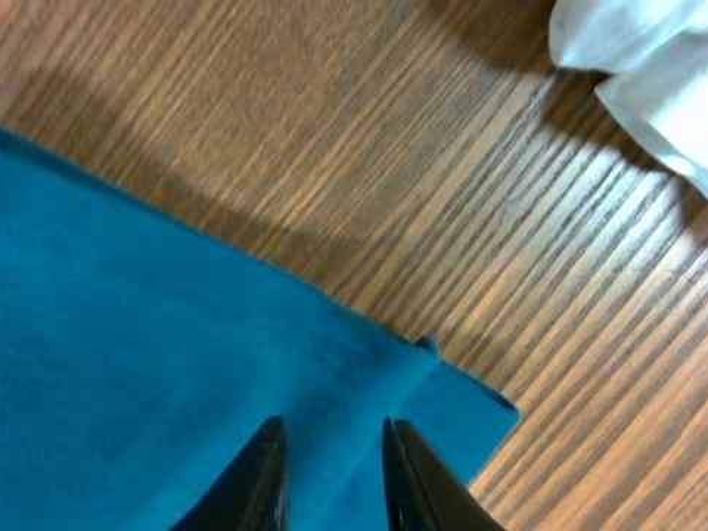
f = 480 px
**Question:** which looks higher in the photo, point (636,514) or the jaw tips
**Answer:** the jaw tips

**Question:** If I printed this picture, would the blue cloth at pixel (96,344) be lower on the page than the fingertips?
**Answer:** no

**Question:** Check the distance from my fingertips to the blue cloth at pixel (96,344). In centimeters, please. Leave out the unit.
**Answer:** 9.0

